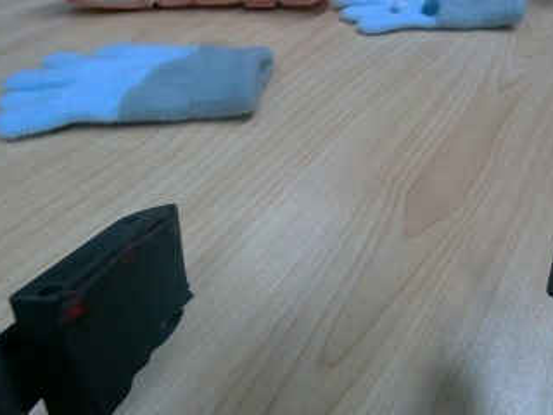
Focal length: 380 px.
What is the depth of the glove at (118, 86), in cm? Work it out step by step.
True span ≈ 13.6 cm
Edges: (2, 98), (271, 71)
Span in pixels = sqrt((271 - 2)^2 + (98 - 71)^2) = 270 px
Distance from the camera = focal length * true span / span in pixels = 380 * 13.6 / 270 = 19.1 cm
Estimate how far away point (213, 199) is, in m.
0.156
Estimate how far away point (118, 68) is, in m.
0.200
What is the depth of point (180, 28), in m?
0.258
